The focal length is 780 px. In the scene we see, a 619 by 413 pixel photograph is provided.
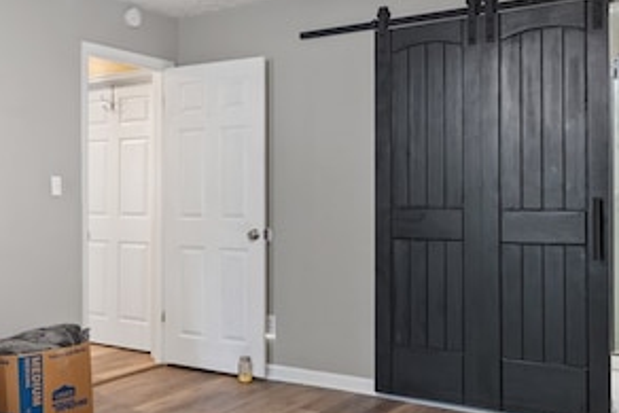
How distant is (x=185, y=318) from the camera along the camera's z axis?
5.27 metres

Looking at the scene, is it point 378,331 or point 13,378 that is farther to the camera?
point 378,331

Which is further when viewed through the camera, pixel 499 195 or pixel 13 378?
pixel 499 195

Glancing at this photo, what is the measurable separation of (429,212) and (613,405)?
57.0 inches

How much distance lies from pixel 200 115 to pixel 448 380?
7.48ft

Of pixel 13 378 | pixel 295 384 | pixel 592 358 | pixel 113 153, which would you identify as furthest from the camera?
pixel 113 153

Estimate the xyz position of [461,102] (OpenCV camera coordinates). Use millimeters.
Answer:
(807, -568, 4432)

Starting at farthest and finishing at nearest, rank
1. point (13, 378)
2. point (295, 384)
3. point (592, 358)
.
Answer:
point (295, 384) → point (592, 358) → point (13, 378)

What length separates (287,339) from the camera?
498 cm

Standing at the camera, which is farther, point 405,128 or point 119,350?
point 119,350

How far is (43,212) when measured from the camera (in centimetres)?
425

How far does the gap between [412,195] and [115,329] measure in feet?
8.51

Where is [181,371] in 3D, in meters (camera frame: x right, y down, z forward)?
(-0.87, 1.11, 5.17)

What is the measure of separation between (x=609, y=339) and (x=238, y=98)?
8.30 feet

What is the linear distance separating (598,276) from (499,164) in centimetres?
74

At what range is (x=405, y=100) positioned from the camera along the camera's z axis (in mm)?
4581

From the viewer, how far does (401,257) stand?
181 inches

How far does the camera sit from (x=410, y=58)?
15.0 feet

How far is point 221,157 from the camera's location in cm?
512

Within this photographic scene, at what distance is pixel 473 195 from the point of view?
4.40 metres

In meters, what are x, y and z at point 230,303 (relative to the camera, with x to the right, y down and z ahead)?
(-0.53, 0.64, 5.10)

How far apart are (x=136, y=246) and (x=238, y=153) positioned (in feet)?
3.99

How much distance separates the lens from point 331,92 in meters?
4.82
